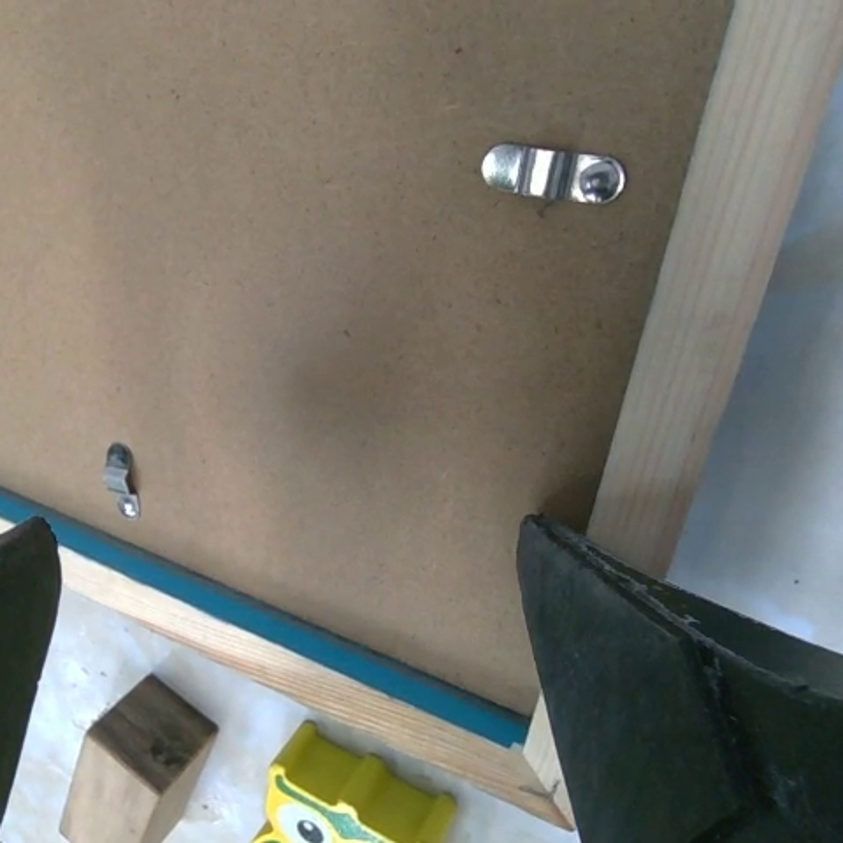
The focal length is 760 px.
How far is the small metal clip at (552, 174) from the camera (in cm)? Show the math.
Real size ≈ 2.4 cm
Endpoints: (481, 165), (624, 185)
Apparent size = √((624 - 481)² + (185 - 165)²) = 144 px
Distance = focal length · real size / apparent size = 760 · 2.4 / 144 = 12.7 cm
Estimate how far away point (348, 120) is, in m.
0.14
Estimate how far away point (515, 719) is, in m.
0.17
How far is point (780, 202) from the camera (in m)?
0.11
